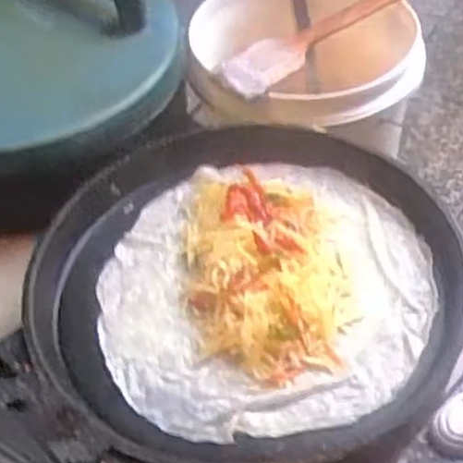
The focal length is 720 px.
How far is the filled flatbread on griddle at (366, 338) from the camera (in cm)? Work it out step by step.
Opposite edges: (96, 298), (437, 298)
Physical span ≈ 28.7 cm
Span in pixels = 437 - 96 = 341 px
Depth = focal length · physical span / span in pixels = 720 · 28.7 / 341 = 60.6 cm
